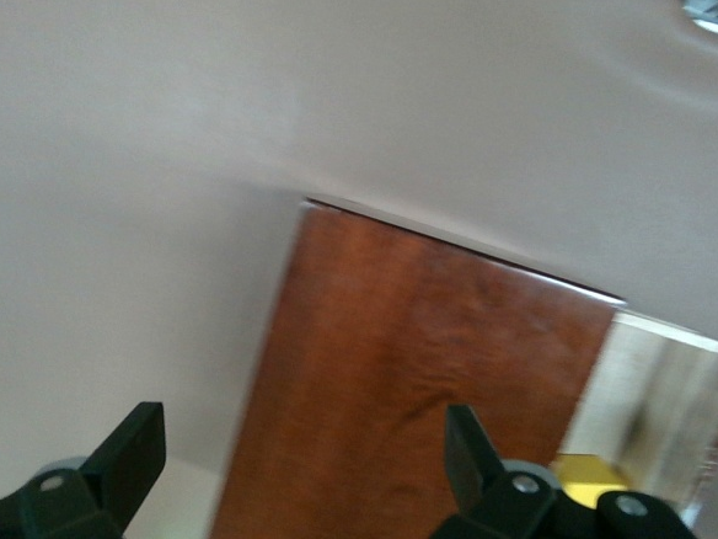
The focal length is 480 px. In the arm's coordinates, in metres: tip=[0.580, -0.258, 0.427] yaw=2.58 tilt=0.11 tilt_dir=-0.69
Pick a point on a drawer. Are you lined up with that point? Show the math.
Drawer: pixel (663, 379)
Where the gripper would land: (352, 305)
Error right in the image ≈ 0.284 m
Error up in the image ≈ -0.086 m
Image right, in the arm's axes = (cos(yaw), sin(yaw)) = (cos(2.58), sin(2.58)) = (-0.846, 0.533)
Image up, in the arm's axes = (-sin(yaw), cos(yaw)) = (-0.533, -0.846)
Move = error right × image right + error up × image up = 0.284 × (-0.846, 0.533) + (-0.086) × (-0.533, -0.846) = (-0.194, 0.224) m
New position = tip + move = (0.580, -0.258) + (-0.194, 0.224) = (0.386, -0.034) m
Length of the move = √((-0.194)² + 0.224²) = 0.296 m
Lined up (within 0.02 m)? 0.296 ≥ 0.02, so no
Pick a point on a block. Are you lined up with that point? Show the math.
Block: pixel (590, 473)
Where the gripper would land: (352, 305)
Error right in the image ≈ 0.217 m
Error up in the image ≈ -0.173 m
Image right, in the arm's axes = (cos(yaw), sin(yaw)) = (cos(2.58), sin(2.58)) = (-0.846, 0.533)
Image up, in the arm's axes = (-sin(yaw), cos(yaw)) = (-0.533, -0.846)
Move = error right × image right + error up × image up = 0.217 × (-0.846, 0.533) + (-0.173) × (-0.533, -0.846) = (-0.091, 0.262) m
New position = tip + move = (0.580, -0.258) + (-0.091, 0.262) = (0.489, 0.004) m
Length of the move = √((-0.091)² + 0.262²) = 0.277 m
Lined up (within 0.02 m)? 0.277 ≥ 0.02, so no
